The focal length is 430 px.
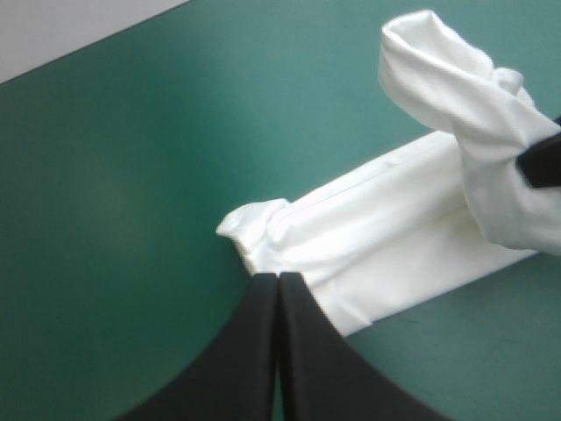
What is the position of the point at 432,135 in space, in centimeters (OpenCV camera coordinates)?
(14.9, -5.1, 41.8)

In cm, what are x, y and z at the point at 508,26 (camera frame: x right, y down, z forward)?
(23.6, -16.6, 44.7)

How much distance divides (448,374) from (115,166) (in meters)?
0.38

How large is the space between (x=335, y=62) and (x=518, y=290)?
0.924ft

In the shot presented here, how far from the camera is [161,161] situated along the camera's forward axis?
1.545ft

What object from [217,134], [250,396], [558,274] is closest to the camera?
[250,396]

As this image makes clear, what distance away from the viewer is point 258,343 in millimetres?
81

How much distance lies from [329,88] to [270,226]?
0.547ft

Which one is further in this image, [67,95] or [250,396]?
[67,95]

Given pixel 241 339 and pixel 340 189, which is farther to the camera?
pixel 340 189

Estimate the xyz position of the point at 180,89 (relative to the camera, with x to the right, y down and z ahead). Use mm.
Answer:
(-110, -114, 494)

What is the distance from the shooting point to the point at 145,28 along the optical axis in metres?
0.53

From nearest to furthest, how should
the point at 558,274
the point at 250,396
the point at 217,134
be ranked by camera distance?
the point at 250,396, the point at 558,274, the point at 217,134

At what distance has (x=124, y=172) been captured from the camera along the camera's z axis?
1.559 feet

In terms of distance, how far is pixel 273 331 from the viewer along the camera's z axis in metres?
0.09

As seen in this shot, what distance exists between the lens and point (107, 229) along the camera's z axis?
45.8cm

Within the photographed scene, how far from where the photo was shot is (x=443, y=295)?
0.38 meters

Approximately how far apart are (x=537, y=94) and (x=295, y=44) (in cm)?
24.8

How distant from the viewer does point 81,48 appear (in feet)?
1.76

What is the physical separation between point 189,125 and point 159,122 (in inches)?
1.46

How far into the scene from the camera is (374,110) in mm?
445

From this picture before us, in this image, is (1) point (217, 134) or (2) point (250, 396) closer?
(2) point (250, 396)

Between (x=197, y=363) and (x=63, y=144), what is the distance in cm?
49.0
